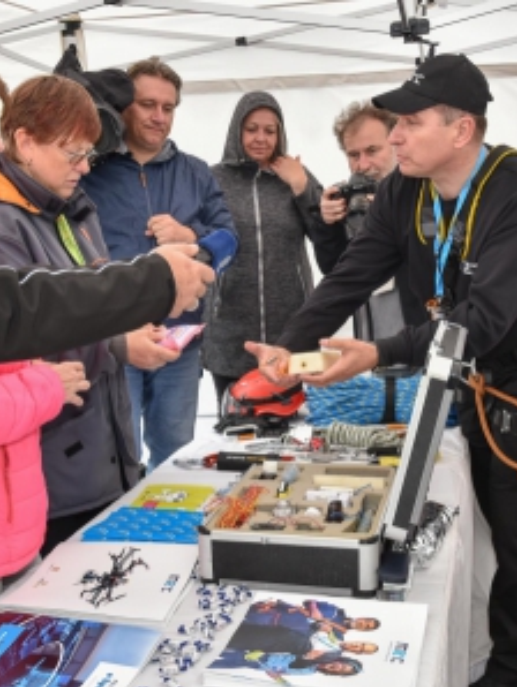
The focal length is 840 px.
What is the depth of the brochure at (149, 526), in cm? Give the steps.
Endpoints: (82, 531), (197, 533)
Real span ≈ 25.2 cm
Apparent span = sqrt((197 - 82)^2 + (533 - 531)^2) = 115 px
Depth = focal length * real span / apparent span = 840 * 25.2 / 115 = 184.1 cm
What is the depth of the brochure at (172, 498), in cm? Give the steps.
Endpoints: (137, 494), (211, 498)
Real span ≈ 18.1 cm
Apparent span = sqrt((211 - 137)^2 + (498 - 494)^2) = 74 px
Depth = focal length * real span / apparent span = 840 * 18.1 / 74 = 205.5 cm
